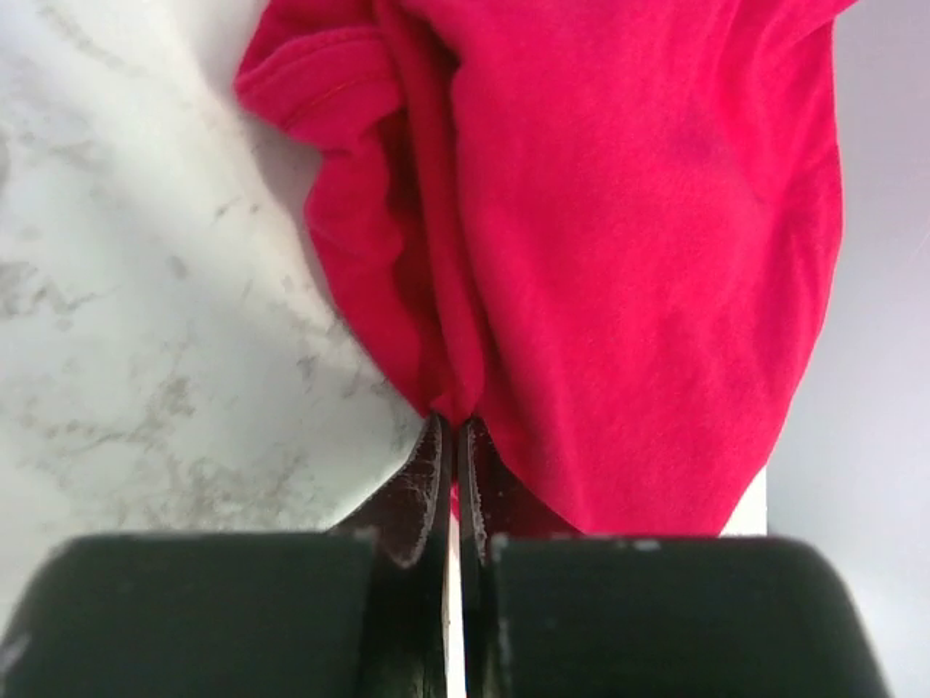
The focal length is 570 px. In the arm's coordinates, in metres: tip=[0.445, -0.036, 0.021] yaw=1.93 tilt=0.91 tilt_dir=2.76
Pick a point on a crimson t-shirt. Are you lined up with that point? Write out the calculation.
Crimson t-shirt: at (640, 246)
Going straight down, the gripper lands at: (436, 421)
Error right in the picture ≈ 0.054 m
Error up in the picture ≈ 0.046 m
Picture right, in the arm's axes = (cos(yaw), sin(yaw)) = (cos(1.93), sin(1.93)) = (-0.352, 0.936)
Picture up, in the arm's axes = (-sin(yaw), cos(yaw)) = (-0.936, -0.352)
Move = error right * picture right + error up * picture up = 0.054 * (-0.352, 0.936) + 0.046 * (-0.936, -0.352) = (-0.062, 0.034) m
New position = tip + move = (0.445, -0.036) + (-0.062, 0.034) = (0.383, -0.002) m
Distance to move = sqrt((-0.062)^2 + 0.034^2) = 0.071 m
Lined up (within 0.02 m)? 0.071 >= 0.02, so no
